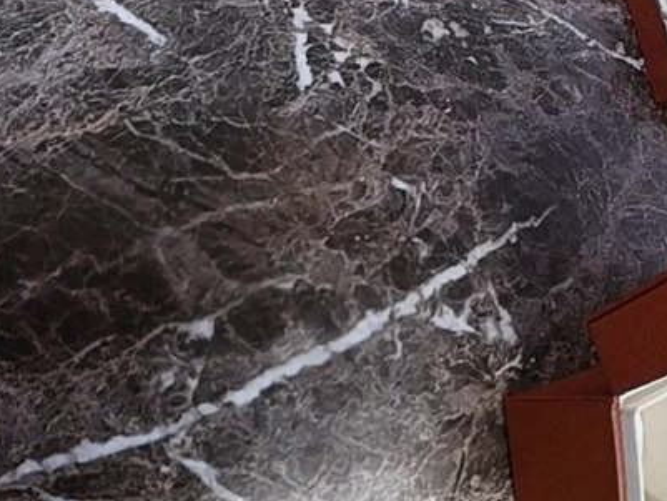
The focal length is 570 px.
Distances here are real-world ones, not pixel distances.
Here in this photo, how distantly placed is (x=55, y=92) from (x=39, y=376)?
0.092 meters

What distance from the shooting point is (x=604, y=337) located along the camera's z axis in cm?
17.7

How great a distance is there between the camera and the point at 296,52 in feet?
0.693

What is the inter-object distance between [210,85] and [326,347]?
10.0cm

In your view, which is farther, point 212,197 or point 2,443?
point 212,197

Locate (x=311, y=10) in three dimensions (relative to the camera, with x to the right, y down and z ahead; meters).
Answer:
(-0.008, -0.097, 0.219)

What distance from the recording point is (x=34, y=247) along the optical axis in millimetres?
157

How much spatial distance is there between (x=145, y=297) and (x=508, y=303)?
0.145 metres

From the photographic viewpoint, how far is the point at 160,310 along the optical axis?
17.1 centimetres

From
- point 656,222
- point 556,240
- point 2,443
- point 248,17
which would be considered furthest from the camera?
point 656,222

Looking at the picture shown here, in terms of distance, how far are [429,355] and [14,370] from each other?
0.144m

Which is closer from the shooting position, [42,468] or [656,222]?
[42,468]

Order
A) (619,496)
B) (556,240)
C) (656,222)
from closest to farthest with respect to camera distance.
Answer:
(619,496), (556,240), (656,222)

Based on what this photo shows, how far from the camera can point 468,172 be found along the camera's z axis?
236 millimetres

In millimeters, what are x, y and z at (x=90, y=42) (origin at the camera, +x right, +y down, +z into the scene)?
(-83, -73, 177)

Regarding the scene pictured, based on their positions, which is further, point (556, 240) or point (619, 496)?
point (556, 240)

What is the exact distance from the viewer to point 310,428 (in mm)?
184

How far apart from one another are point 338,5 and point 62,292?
157mm

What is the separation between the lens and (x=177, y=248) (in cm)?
17.7

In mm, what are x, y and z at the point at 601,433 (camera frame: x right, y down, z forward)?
(93, 61, 175)

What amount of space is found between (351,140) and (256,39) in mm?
53

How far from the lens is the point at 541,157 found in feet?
0.848

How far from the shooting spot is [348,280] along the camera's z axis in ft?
0.660
